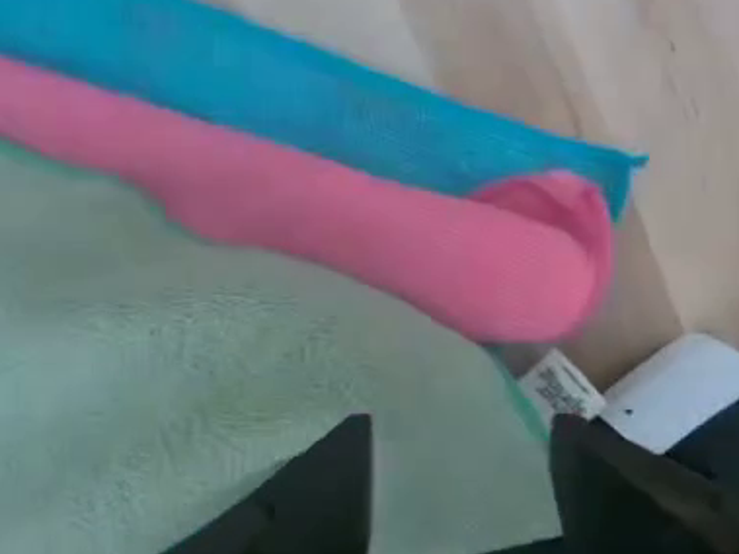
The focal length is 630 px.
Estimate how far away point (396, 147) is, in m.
0.198
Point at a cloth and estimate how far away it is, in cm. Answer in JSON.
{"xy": [498, 262], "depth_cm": 18.7}
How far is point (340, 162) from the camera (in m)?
0.198
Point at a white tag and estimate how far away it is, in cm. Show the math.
Location: (558, 389)
Edge pixels: (541, 412), (581, 375)
Size in pixels = √((581 - 541)² + (412 - 375)²) = 54 px
True size ≈ 1.7 cm
Depth = focal length · true size / size in pixels = 630 · 1.7 / 54 = 19.8 cm
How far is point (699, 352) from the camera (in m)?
0.215
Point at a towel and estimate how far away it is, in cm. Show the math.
Location: (102, 28)
Edge pixels: (194, 116), (227, 14)
Size in pixels = √((227 - 194)² + (116 - 14)²) = 107 px
True size ≈ 3.2 cm
Depth = focal length · true size / size in pixels = 630 · 3.2 / 107 = 18.8 cm
